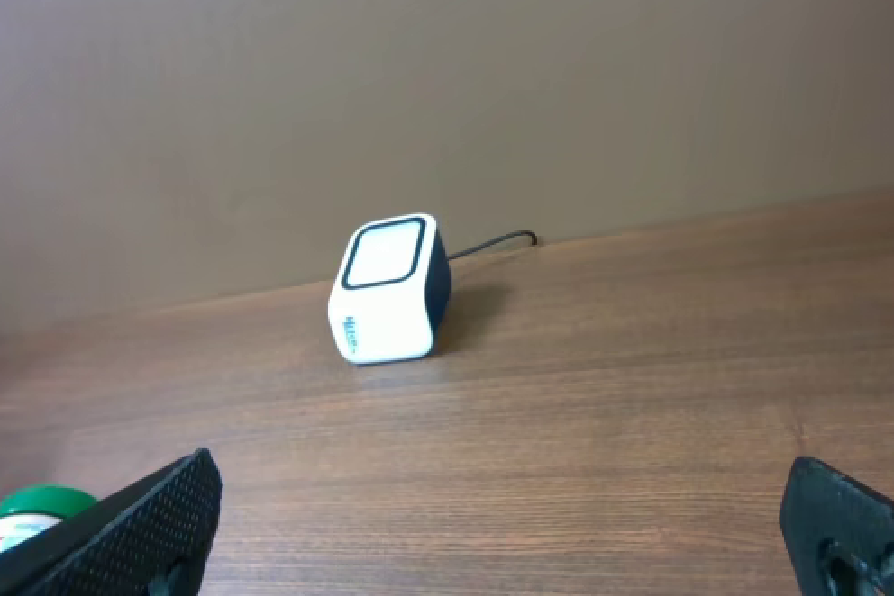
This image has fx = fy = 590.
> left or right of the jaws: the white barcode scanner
left
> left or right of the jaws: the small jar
left
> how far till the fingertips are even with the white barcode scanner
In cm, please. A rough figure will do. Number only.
37
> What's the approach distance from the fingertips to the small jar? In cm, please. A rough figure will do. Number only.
18
